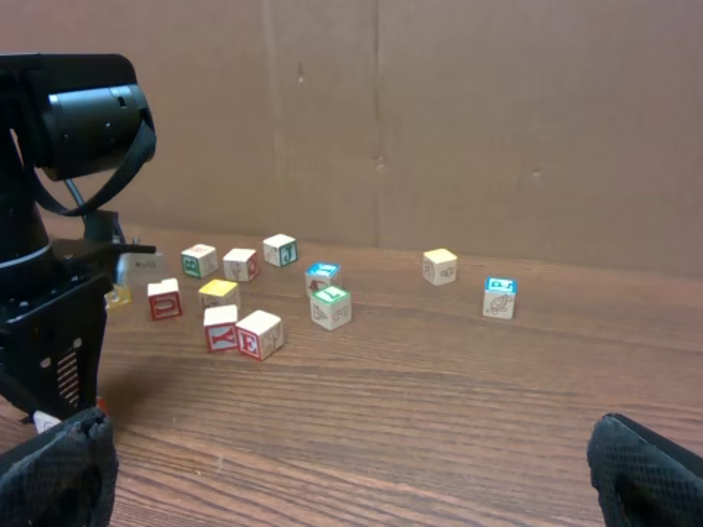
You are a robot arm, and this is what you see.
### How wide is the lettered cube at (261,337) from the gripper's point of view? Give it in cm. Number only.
4.5

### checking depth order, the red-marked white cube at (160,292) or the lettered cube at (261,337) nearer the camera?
lettered cube

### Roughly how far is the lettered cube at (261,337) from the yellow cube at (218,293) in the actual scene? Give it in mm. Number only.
91

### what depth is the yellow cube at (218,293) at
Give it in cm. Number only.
47.8

